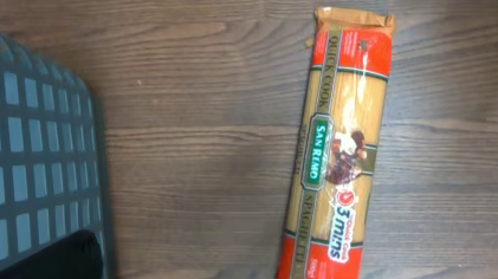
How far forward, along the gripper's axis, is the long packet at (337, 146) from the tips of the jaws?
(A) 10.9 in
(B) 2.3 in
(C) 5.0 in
(A) 10.9 in
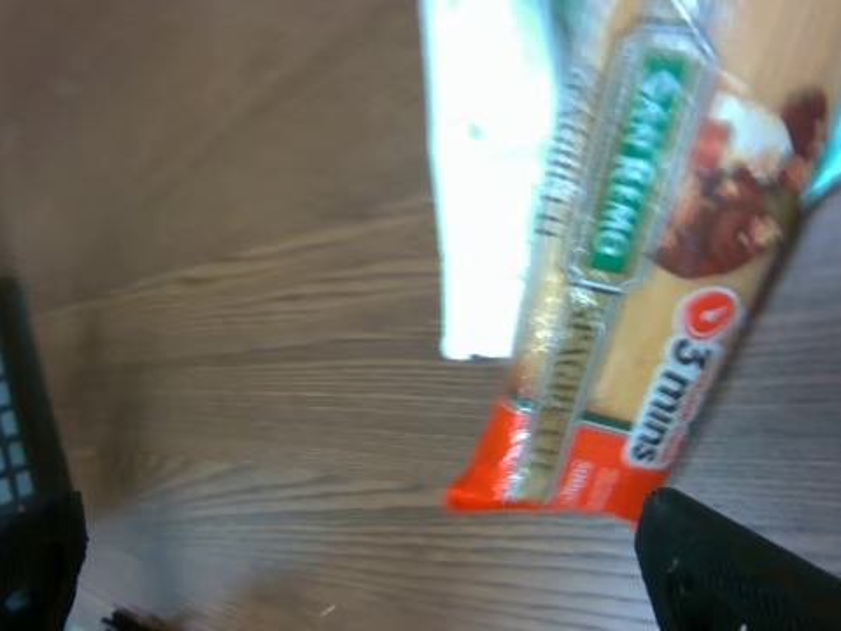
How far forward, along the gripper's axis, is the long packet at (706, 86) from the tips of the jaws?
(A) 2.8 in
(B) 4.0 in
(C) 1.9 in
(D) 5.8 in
(B) 4.0 in
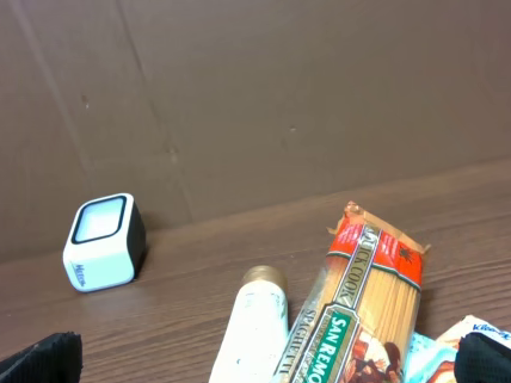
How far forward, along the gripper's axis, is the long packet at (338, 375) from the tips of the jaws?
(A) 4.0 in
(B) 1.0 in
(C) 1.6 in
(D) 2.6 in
(A) 4.0 in
